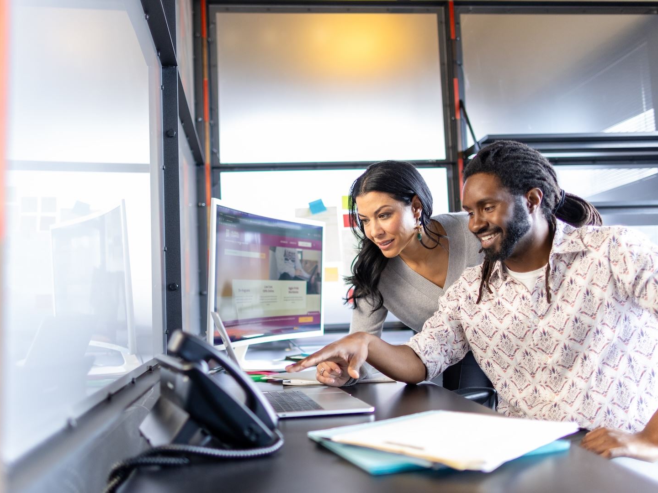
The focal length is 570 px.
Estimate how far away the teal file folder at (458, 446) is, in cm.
62.2
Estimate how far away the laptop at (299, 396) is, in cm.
100.8
